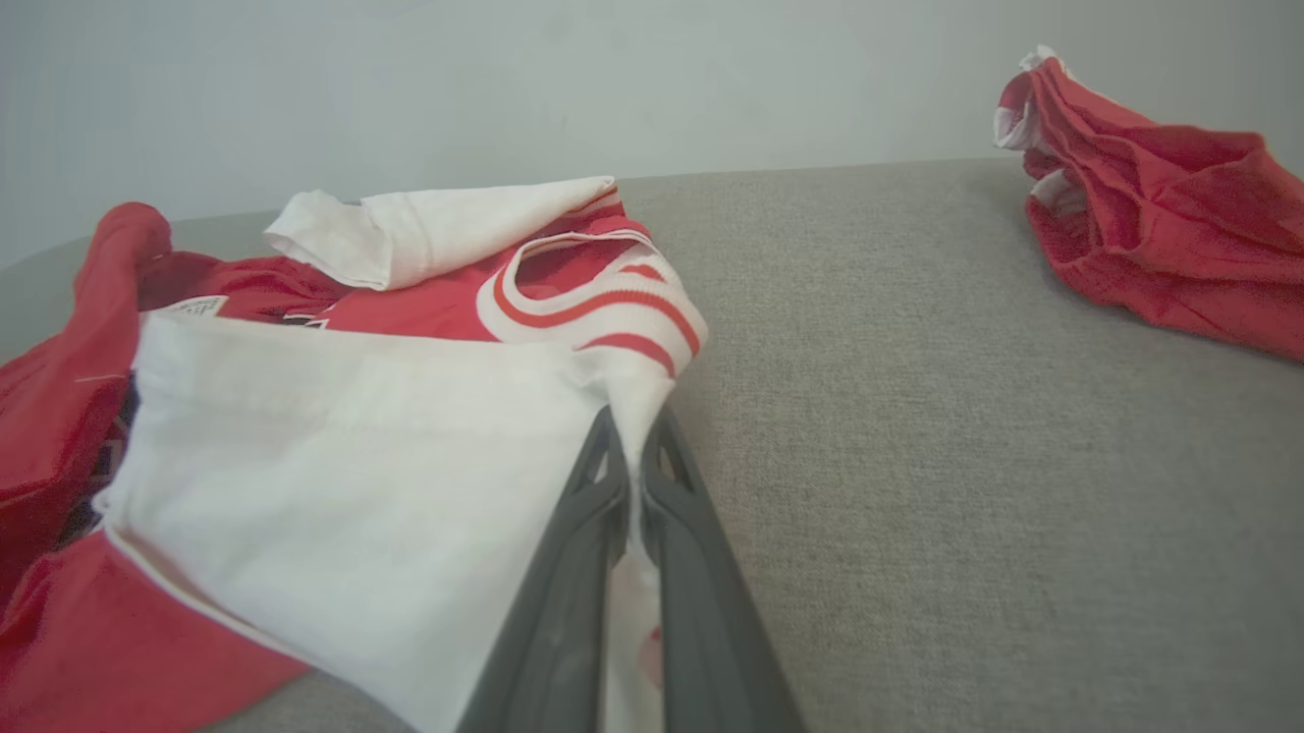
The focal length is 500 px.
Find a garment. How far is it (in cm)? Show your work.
Position in the image: (1165, 202)
Edge pixels: (1121, 303), (1194, 127)
Span in the image = sqrt((1194 - 1121)^2 + (303 - 127)^2) = 191 px
Real span: about 6.2 cm
Distance from the camera = focal length * real span / span in the image = 500 * 6.2 / 191 = 16.2 cm
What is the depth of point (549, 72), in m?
0.453
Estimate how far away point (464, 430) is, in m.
0.135
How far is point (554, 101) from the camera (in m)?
0.469
